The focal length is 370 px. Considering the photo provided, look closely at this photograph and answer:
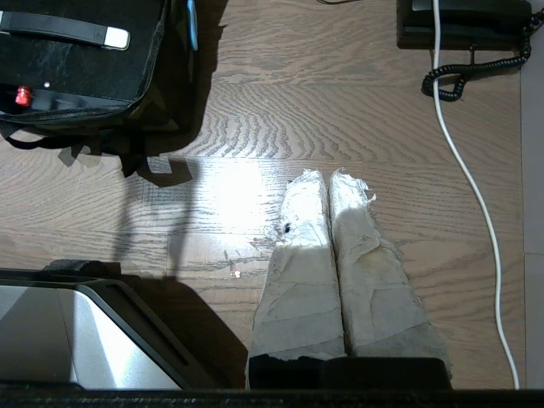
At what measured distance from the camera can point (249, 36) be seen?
0.66 meters

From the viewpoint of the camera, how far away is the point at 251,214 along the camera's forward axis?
25.00 inches

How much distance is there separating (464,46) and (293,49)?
0.30m

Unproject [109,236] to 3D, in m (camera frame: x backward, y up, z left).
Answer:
(-0.649, -0.056, 0.280)

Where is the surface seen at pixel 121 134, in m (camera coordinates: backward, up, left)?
(-0.572, 0.107, 0.229)

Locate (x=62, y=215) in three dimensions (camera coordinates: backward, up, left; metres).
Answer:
(-0.657, -0.021, 0.364)

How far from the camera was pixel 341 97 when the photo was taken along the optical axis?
2.098 ft

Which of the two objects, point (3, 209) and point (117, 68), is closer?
point (117, 68)

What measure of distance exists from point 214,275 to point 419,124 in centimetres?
43.9

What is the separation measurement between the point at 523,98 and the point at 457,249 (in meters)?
0.28

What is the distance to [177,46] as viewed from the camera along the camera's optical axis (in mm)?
546

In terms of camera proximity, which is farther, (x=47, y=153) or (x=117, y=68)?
(x=47, y=153)

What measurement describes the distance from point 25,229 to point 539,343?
0.88m

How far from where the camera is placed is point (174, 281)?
0.64 meters

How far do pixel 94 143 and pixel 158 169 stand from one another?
123 millimetres

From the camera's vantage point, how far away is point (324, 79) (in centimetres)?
64.5

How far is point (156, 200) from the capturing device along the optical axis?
64.8 cm

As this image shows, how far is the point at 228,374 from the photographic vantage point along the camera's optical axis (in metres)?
0.62

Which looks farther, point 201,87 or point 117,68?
point 201,87

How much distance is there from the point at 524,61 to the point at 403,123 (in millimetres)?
221

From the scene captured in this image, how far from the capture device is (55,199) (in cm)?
66.0
